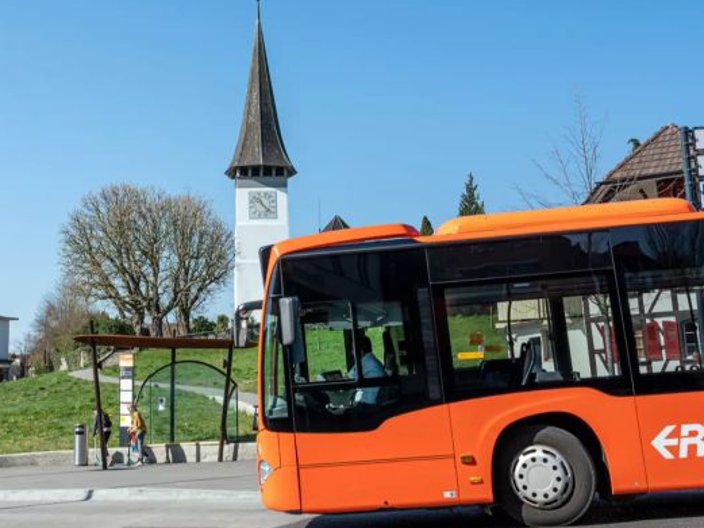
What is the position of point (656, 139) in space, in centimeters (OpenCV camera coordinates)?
(1115, -459, 3270)

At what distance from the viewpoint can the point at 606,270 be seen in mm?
9252

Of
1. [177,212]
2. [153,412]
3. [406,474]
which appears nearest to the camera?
[406,474]

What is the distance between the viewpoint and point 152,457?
67.1 feet

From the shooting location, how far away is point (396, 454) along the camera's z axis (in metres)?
8.74

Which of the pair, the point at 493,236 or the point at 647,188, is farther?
the point at 647,188

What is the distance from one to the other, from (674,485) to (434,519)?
8.68 feet

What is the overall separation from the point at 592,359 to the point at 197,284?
2276 inches

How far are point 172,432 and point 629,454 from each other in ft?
49.8

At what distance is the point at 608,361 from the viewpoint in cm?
899

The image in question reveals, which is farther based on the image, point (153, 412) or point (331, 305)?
point (153, 412)

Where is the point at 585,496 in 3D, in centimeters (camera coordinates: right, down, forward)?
(230, 230, 876)

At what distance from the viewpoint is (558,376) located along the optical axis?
894 cm

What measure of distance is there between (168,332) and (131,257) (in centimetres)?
777

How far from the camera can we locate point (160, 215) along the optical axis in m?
64.6

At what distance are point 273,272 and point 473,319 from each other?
86.8 inches

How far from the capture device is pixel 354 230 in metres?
9.53

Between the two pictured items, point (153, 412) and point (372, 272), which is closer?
point (372, 272)

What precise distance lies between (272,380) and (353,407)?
36.2 inches

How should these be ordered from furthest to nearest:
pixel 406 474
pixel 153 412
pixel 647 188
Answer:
pixel 647 188 → pixel 153 412 → pixel 406 474

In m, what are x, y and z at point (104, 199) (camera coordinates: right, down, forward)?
(-19.02, -4.99, 64.79)

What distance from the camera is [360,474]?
872 centimetres

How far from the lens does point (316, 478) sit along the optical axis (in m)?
8.73
